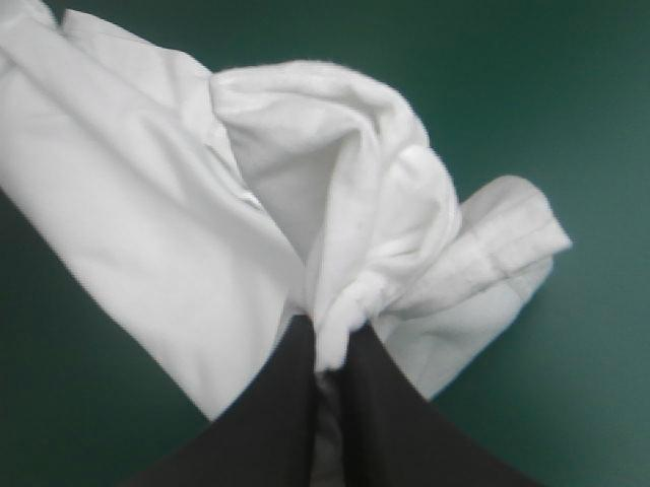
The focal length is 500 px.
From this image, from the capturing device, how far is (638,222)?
0.757 feet

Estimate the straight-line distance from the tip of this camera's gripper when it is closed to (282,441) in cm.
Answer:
5.3

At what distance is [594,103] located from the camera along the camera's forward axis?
250mm

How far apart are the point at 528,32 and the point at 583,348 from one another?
164mm

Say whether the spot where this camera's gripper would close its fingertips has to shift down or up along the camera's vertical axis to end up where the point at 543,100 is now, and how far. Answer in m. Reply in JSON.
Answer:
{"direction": "up", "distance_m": 0.093}

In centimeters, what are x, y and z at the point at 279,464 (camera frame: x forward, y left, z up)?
(6.4, 0.6, -3.1)

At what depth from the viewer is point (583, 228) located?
0.780ft

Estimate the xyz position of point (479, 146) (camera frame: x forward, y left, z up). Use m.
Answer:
(0.264, -0.082, 0.039)

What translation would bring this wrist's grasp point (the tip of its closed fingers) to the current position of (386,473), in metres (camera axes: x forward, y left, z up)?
(-0.060, -0.006, 0.001)

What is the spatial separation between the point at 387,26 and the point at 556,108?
11.0cm

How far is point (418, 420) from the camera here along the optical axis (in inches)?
3.00

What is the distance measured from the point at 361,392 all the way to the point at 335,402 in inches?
1.03

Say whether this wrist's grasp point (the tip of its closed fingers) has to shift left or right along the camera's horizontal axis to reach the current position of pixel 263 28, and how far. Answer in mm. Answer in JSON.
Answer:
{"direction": "left", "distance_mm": 41}

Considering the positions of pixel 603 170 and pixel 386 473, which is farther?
pixel 603 170

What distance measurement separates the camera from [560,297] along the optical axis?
23.2 centimetres

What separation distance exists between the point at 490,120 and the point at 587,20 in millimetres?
70

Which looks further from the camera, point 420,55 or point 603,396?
point 420,55

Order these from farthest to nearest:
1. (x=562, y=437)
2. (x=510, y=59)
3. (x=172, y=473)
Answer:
(x=510, y=59) > (x=562, y=437) > (x=172, y=473)

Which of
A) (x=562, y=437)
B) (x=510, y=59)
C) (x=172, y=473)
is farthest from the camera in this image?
(x=510, y=59)

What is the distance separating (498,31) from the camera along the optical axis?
27.9 centimetres

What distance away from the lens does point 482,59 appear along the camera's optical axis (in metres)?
0.277

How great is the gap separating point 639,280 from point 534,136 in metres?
0.083

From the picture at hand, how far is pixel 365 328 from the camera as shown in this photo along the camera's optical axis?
0.360 feet

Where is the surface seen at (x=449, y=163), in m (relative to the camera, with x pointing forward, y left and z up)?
(0.268, -0.067, 0.030)

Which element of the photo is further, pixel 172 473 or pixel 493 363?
pixel 493 363

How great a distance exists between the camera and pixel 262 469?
0.062 m

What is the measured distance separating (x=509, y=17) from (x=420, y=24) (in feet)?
0.159
